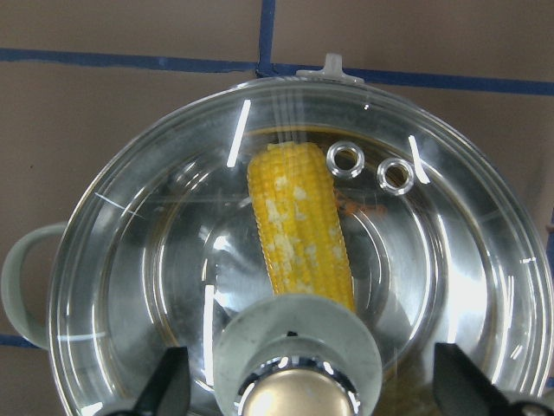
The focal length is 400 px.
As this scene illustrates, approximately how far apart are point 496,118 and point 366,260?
0.150 metres

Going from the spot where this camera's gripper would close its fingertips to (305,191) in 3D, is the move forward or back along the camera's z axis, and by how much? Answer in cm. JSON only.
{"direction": "forward", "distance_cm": 6.5}

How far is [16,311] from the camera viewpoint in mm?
209

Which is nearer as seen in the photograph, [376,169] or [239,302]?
[376,169]

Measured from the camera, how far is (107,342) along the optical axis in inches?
8.70

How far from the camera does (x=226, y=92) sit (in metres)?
0.191

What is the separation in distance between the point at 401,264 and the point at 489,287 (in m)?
0.077

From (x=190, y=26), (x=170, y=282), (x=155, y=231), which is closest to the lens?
(x=155, y=231)

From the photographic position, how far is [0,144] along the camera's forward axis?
0.320 metres

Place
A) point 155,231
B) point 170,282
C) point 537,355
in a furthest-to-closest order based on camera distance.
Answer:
point 170,282, point 155,231, point 537,355

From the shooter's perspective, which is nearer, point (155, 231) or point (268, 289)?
point (155, 231)

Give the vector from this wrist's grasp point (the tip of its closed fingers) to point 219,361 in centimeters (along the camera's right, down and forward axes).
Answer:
(-3.7, 0.4, 0.5)

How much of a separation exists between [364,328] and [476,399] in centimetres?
5.5

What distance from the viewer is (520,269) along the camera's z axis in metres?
0.192

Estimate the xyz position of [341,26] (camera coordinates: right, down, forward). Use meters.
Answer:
(0.045, -0.134, 0.300)

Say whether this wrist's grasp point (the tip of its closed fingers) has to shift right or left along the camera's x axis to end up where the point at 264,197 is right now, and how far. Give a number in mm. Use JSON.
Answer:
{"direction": "left", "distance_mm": 21}

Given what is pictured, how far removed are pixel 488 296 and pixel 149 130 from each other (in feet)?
0.630

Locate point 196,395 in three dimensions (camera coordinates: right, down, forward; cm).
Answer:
(-5.5, 12.2, 25.7)

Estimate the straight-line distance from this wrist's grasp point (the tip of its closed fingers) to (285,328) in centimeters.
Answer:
1.5

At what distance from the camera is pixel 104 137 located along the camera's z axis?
12.47 inches

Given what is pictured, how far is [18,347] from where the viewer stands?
345mm

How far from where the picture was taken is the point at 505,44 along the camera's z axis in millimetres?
299

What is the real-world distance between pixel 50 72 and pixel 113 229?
18.0 cm

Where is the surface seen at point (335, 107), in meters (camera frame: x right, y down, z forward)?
(0.026, -0.048, 0.197)

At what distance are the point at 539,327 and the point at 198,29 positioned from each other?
0.291m

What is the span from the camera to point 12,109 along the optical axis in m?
0.316
